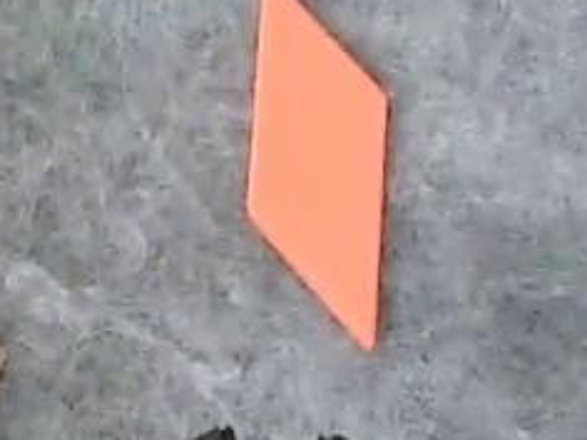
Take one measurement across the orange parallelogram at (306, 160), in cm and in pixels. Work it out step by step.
Real size ~ 2.7 cm
Endpoints: (247, 157), (388, 165)
Apparent size = sqrt((388 - 247)**2 + (165 - 157)**2) = 141 px
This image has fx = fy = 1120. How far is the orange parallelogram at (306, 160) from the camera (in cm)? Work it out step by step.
Depth = focal length * real size / apparent size = 1120 * 2.7 / 141 = 21.4 cm
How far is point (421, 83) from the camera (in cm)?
22.1
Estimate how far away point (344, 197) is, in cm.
20.9
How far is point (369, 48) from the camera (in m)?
0.22
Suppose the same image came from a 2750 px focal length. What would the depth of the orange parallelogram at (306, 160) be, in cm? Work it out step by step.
Depth = focal length * real size / apparent size = 2750 * 2.7 / 141 = 52.7 cm
